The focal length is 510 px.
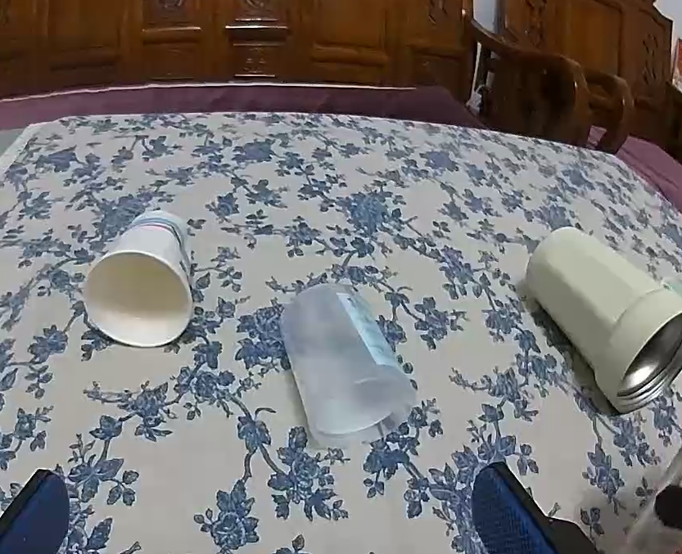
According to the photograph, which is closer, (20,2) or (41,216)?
(41,216)

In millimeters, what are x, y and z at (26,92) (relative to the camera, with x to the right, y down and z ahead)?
(-836, -536, 1122)

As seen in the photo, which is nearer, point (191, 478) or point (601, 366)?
point (191, 478)

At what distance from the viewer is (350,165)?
1.885 feet

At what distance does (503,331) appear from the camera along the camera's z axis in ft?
1.215

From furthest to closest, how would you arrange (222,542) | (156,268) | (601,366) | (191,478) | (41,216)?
(41,216)
(601,366)
(156,268)
(191,478)
(222,542)

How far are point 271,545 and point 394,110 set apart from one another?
1.073 meters

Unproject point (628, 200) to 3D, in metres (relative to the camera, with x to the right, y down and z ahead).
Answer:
(0.429, -0.121, 0.656)

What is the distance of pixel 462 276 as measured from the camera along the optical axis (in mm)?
421

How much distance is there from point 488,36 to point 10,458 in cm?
129.6

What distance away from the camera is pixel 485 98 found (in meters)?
1.180

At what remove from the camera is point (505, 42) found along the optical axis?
1087 millimetres

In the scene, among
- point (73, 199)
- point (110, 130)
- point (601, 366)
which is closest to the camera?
point (601, 366)

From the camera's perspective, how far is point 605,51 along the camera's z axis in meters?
1.361

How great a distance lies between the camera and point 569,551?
0.254 ft

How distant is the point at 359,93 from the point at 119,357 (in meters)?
1.038

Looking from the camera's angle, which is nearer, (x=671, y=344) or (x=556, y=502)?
(x=556, y=502)

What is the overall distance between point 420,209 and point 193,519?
1.235 ft

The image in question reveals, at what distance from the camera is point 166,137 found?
582 mm

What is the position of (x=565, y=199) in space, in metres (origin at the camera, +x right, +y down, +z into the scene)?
(0.293, -0.105, 0.606)

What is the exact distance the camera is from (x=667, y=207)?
686 mm

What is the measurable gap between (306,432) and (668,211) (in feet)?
2.290

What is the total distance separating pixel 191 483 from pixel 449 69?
53.22 inches
